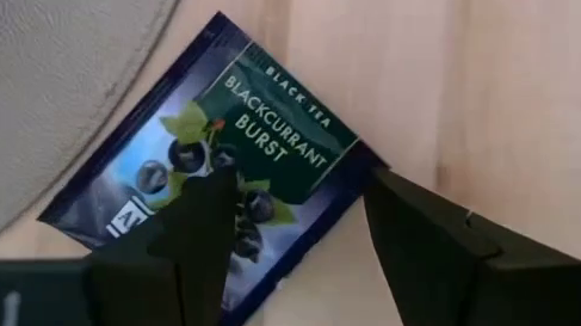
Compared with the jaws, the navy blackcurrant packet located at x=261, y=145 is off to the left.
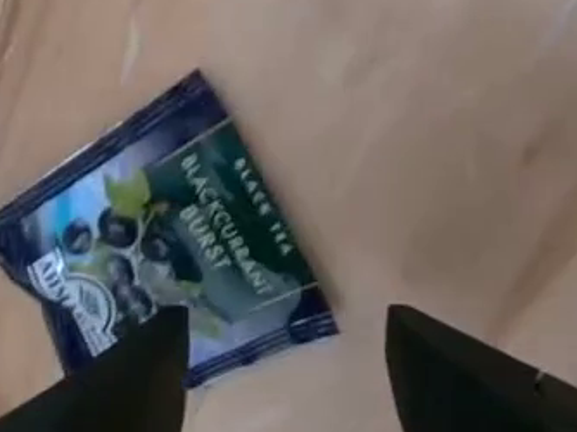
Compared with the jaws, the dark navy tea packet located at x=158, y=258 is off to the left.
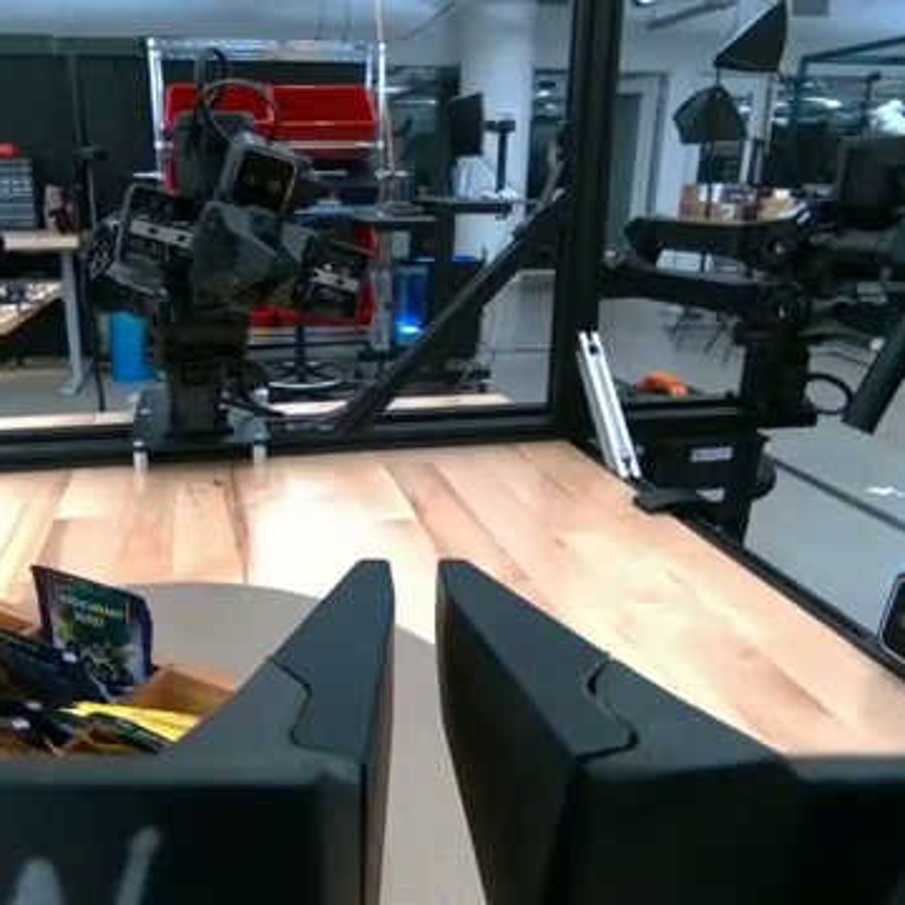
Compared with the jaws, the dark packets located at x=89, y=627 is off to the left.
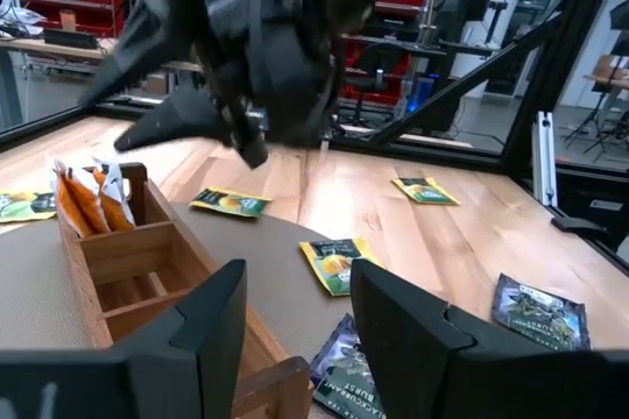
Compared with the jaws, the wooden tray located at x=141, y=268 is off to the left.
